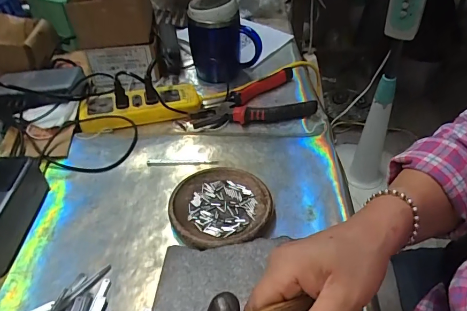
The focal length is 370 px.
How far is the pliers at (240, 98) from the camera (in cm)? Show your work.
Edge pixels: (179, 126), (292, 77)
Physical size parallel to the image plane ≈ 20.1 cm
Apparent size = √((292 - 179)² + (126 - 77)²) = 123 px
Depth = focal length · physical size / apparent size = 370 · 20.1 / 123 = 60.5 cm
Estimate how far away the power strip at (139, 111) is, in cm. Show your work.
Edge pixels: (78, 117), (201, 98)
Physical size parallel to the image plane ≈ 19.1 cm
Apparent size = √((201 - 78)² + (117 - 98)²) = 124 px
Depth = focal length · physical size / apparent size = 370 · 19.1 / 124 = 57.0 cm
